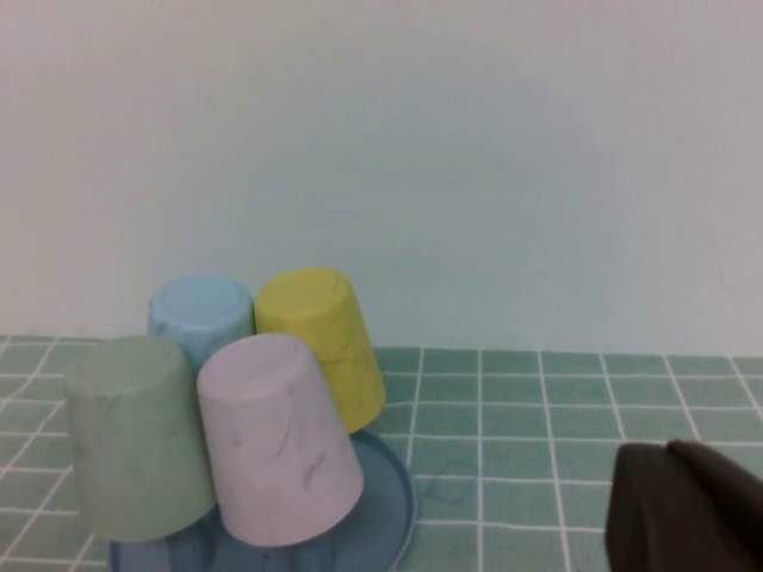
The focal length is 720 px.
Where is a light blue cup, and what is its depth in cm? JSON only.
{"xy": [203, 312], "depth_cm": 38.5}
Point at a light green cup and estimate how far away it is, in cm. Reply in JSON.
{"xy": [141, 464], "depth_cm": 34.1}
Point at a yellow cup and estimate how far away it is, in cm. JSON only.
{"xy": [308, 304], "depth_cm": 38.5}
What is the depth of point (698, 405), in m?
0.505
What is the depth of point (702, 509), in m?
0.092
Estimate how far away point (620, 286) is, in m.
0.541
